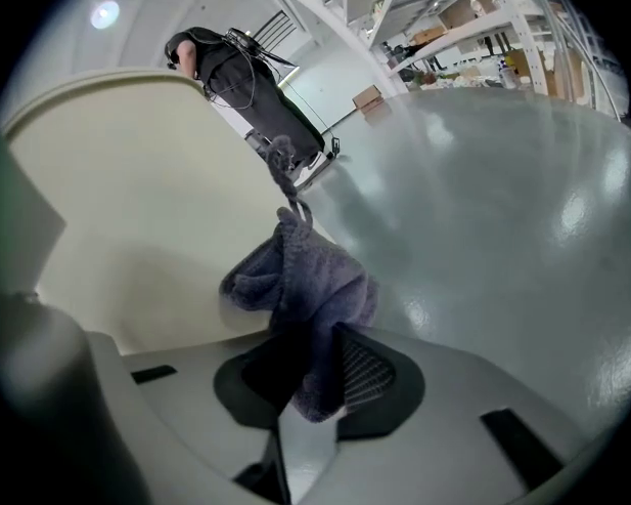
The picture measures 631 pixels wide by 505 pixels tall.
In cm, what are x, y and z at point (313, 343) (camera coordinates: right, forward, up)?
(-0.2, 10.3, -6.6)

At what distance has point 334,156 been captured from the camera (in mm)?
994

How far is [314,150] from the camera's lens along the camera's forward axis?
100.5 cm

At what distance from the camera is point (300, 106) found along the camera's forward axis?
375.6 centimetres

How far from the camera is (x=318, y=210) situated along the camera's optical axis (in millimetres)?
577

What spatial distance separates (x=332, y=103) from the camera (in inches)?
142.56

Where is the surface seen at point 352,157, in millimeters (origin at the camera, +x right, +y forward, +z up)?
(193, 720, 502)

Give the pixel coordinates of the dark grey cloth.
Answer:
(310, 282)

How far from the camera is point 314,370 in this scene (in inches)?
3.92

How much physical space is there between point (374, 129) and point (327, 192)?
0.681 m

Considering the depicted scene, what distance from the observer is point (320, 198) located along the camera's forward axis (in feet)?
2.104

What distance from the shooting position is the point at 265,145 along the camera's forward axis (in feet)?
7.303
